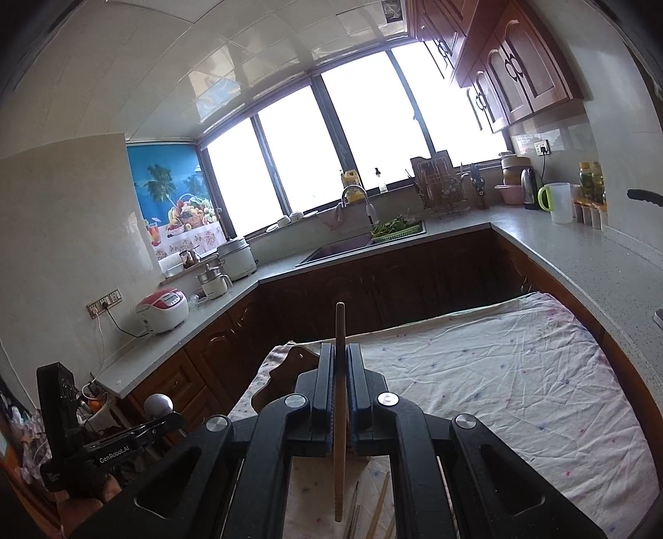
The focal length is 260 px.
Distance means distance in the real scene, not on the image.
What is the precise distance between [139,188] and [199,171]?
2.567ft

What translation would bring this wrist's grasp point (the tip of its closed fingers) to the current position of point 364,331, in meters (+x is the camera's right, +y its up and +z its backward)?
(0.169, -0.252, -1.419)

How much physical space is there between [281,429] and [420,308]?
140.7 centimetres

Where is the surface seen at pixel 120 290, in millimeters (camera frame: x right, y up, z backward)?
(-1335, -34, -1152)

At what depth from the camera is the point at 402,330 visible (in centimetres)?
60.1

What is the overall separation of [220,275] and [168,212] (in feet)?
2.69

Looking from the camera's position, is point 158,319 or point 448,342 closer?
point 448,342

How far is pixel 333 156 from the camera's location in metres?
1.90

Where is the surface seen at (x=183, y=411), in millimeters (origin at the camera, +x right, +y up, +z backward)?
(-700, -578, -904)

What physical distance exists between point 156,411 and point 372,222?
1625mm

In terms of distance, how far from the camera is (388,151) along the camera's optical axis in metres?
1.75

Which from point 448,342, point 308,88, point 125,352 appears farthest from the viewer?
point 308,88

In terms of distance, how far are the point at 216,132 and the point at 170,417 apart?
2646 mm

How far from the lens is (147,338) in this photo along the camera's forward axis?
1190 millimetres

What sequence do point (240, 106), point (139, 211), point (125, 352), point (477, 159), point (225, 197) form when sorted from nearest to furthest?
1. point (125, 352)
2. point (139, 211)
3. point (477, 159)
4. point (240, 106)
5. point (225, 197)

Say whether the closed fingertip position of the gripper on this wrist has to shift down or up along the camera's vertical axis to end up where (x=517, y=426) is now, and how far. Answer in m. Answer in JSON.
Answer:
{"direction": "down", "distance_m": 0.168}

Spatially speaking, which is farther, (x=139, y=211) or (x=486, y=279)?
(x=139, y=211)

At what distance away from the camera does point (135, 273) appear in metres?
1.28

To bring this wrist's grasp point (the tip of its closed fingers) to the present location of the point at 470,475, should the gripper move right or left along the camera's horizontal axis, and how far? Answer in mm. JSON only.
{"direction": "right", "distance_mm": 33}

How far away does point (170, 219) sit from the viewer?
1.72 meters

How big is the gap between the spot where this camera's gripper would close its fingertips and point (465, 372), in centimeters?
38.7

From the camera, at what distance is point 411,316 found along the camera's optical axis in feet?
4.65

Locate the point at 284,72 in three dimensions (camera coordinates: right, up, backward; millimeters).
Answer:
(-440, 1771, -1553)

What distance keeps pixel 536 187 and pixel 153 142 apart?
2.80 meters

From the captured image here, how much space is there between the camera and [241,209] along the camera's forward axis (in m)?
2.31

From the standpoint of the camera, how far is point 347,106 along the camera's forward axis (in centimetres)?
169.6

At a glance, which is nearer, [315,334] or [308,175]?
[315,334]
